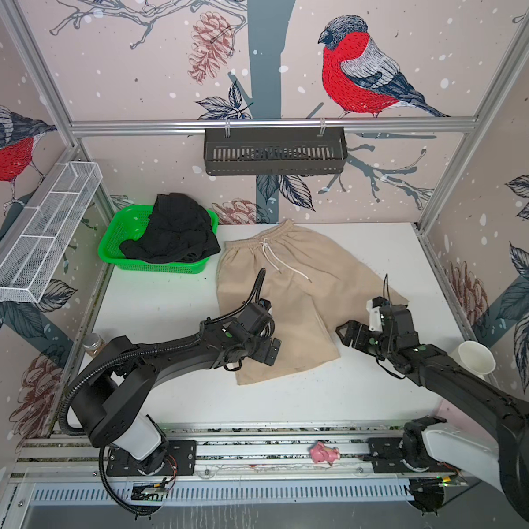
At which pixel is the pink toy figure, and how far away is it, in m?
(319, 453), 0.724 m
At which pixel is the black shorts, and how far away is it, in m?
(179, 229), 1.142 m
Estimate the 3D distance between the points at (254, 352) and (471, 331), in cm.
72.0
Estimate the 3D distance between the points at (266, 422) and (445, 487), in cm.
41.3
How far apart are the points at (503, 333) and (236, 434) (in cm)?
76.0
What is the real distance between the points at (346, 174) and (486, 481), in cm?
87.0
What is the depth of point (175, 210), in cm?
110.9
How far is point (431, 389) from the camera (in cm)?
59.5
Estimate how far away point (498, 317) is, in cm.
88.1
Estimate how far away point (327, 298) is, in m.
1.004
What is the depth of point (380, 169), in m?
1.096
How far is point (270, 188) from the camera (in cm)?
115.2
